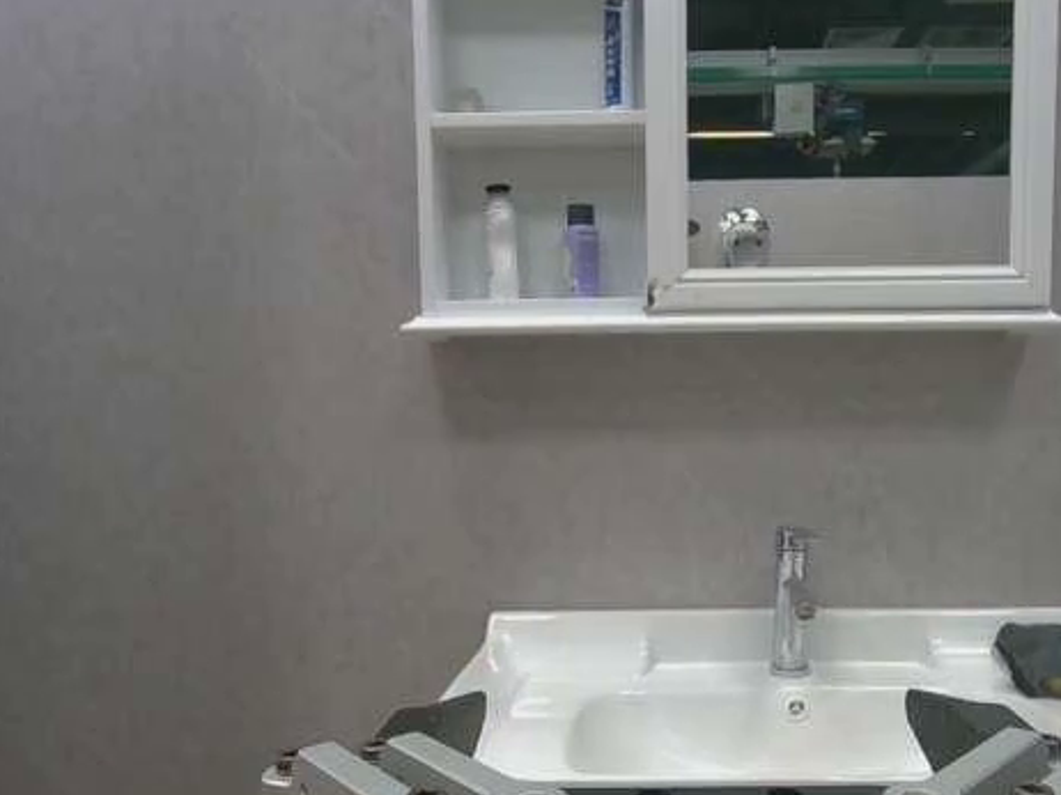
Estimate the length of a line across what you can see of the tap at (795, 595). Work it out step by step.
Real size ≈ 19.2 cm
Edges: (792, 677), (798, 530)
Size in pixels = √((798 − 792)² + (677 − 530)²) = 147 px
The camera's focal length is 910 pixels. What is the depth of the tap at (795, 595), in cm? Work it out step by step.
Distance = focal length × real size / size in pixels = 910 × 19.2 / 147 = 118.9 cm
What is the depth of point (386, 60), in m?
1.170
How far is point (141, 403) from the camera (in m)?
1.229
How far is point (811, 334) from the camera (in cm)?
119.0
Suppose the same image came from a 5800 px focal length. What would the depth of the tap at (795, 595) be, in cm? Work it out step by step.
Distance = focal length × real size / size in pixels = 5800 × 19.2 / 147 = 757.6 cm
